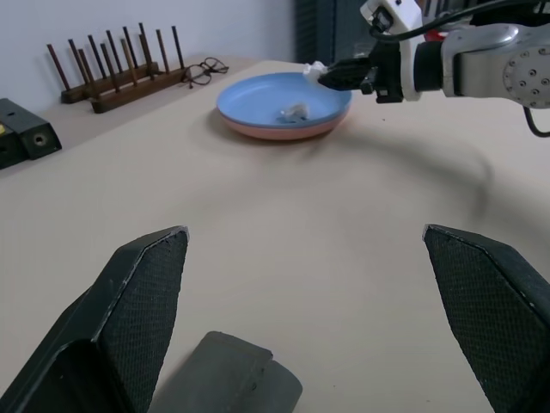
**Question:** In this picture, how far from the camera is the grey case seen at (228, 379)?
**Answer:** 16.2 centimetres.

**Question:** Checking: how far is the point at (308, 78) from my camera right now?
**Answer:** 40.6 centimetres.

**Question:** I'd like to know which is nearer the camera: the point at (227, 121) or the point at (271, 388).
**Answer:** The point at (271, 388).

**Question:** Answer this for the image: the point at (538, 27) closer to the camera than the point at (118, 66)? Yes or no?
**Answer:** Yes.

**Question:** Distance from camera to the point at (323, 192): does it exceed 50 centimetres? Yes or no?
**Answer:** No.

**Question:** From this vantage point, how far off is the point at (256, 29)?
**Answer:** 96.8 centimetres.

